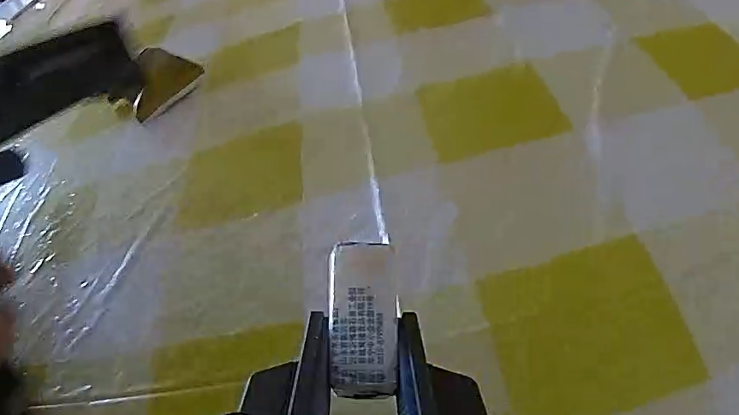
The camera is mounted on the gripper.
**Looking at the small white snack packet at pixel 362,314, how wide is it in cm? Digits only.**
1.5

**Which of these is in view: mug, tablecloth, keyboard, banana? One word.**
Tablecloth

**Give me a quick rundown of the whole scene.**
A dark gripper at the bottom of the frame is holding a small whitish packet with printed text, above a yellow and white checked tablecloth with a shiny, creased surface. At the upper left, another dark tool or gripper is near a small brownish-gold item.

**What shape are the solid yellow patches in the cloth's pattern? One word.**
Rectangular

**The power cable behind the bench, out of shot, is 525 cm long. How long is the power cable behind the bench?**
The power cable is 525 cm long.

